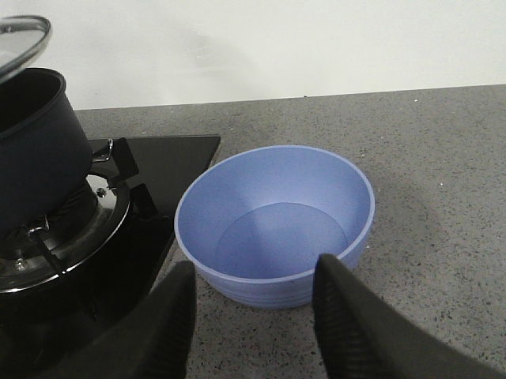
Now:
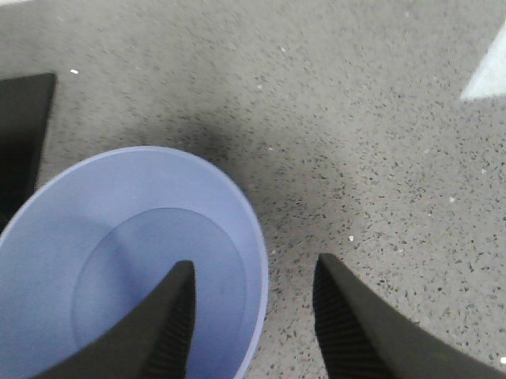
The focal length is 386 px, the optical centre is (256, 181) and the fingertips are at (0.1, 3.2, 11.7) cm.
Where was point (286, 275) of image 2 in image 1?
[377, 261]
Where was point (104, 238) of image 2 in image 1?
[245, 214]
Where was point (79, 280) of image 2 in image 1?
[223, 235]
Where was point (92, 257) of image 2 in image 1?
[234, 224]
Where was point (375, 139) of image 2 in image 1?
[453, 190]
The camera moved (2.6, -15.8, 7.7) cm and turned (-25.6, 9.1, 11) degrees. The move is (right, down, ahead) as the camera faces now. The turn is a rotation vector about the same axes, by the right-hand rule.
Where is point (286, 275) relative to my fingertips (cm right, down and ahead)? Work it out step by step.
Same point in image 1: (377, 261)
Lens distortion: small
With the camera's turn undone = (377, 261) rotated by (25.6, -9.1, -11) degrees = (310, 68)
Disparity in y = 68 - 275 = -207 px
Pixels from centre = 68 - 181 = -113 px
Depth = (focal length · move down - pixels from centre · move ahead) / disparity = (386 · (-15.8) - (-113) · 7.7) / (-207) = (-6098.8 - (-870.1)) / (-207) = -5228.7 / (-207) = 25.3 cm
Right of the camera = (x - centre x) · depth / focal length = (286 - 256) · 25.3 / 386 = 2.0 cm
Down from the camera = (y - centre y) · depth / focal length = (275 - 181) · 25.3 / 386 = 6.2 cm
From the fingertips = (right, down, depth) - fingertips = (2.0, 6.2, 25.3) - (0.1, 3.2, 11.7) = (1.9, 3.0, 13.6) cm
Is that point where the fingertips would close? no
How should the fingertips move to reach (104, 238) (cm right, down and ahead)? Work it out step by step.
Same point in image 1: (245, 214)
Lens distortion: small
With the camera's turn undone = (245, 214) rotated by (25.6, -9.1, -11) degrees = (169, 43)
Disparity in y = 43 - 238 = -195 px
Pixels from centre = 43 - 181 = -138 px
Depth = (focal length · move down - pixels from centre · move ahead) / disparity = (386 · (-15.8) - (-138) · 7.7) / (-195) = (-6098.8 - (-1062.6)) / (-195) = -5036.2 / (-195) = 25.8 cm
Right of the camera ≈ -10.0 cm
Down from the camera ≈ 3.8 cm
From the fingertips = (right, down, depth) - fingertips = (-10.0, 3.8, 25.8) - (0.1, 3.2, 11.7) = (-10.1, 0.6, 14.1) cm
Is that point where the fingertips would close? no
